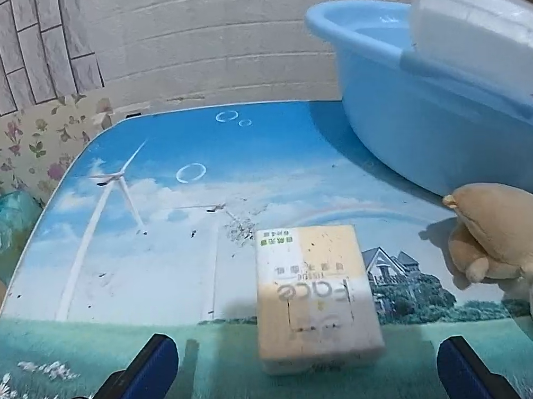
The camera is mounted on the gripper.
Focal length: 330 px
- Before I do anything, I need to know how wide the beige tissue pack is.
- 4.6 centimetres.
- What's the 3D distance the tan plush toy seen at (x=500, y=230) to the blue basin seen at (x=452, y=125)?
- 5.6 centimetres.
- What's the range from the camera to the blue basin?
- 14.0 centimetres.
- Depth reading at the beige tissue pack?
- 12.6 centimetres.
